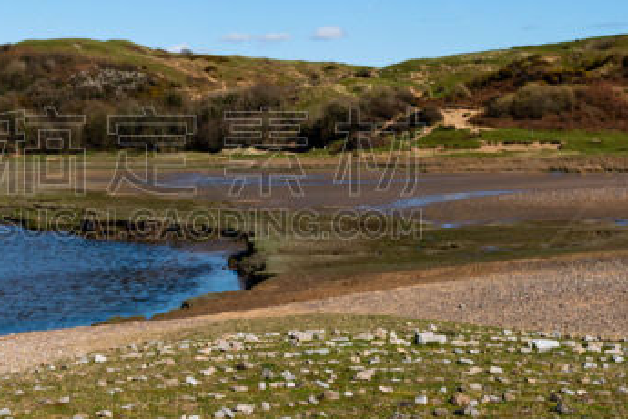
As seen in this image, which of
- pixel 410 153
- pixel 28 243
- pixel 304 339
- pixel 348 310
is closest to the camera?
pixel 304 339

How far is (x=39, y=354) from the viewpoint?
1788 centimetres

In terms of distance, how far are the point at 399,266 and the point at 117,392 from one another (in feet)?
61.8

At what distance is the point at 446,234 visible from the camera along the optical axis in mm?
39097

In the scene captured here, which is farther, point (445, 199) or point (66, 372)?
point (445, 199)

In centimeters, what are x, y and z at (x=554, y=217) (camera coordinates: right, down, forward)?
(1081, 35, 4377)

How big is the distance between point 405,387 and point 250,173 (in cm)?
6371

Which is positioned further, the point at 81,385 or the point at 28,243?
the point at 28,243

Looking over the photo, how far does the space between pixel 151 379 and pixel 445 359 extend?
463 centimetres

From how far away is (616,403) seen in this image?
38.8 feet

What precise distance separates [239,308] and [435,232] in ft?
55.8

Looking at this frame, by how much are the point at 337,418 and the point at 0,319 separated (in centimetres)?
1655

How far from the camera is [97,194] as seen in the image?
6095 cm

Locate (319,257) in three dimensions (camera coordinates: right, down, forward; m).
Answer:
(0.15, 1.74, 33.82)

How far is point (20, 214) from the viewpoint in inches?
2004

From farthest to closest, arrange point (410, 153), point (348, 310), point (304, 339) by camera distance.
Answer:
1. point (410, 153)
2. point (348, 310)
3. point (304, 339)

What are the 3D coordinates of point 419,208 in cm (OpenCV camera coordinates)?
(534, -6, 4872)

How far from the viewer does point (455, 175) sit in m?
68.9

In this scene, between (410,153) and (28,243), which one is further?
(410,153)

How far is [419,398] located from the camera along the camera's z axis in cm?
1210

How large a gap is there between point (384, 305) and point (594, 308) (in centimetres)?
478

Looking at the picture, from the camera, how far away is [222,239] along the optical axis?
42.1 meters

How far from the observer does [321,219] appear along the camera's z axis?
44.6 meters
